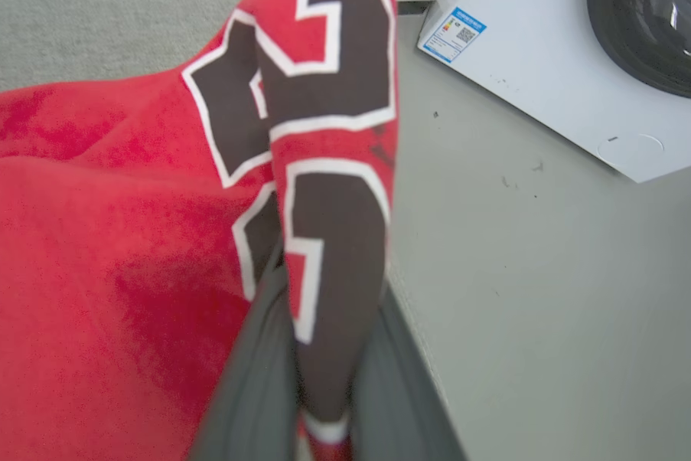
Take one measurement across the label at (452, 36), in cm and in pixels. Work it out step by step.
True span ≈ 8.6 cm
Edge pixels: (436, 55), (471, 16)
Span in pixels = √((471 − 436)² + (55 − 16)²) = 52 px
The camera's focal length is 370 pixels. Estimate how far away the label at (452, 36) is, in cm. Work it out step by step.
Depth = focal length × true span / span in pixels = 370 × 8.6 / 52 = 61.2 cm
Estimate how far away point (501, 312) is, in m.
0.540
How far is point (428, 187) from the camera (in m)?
0.596
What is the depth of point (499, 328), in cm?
52.9
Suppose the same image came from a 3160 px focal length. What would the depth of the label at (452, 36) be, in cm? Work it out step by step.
Depth = focal length × true span / span in pixels = 3160 × 8.6 / 52 = 522.6 cm
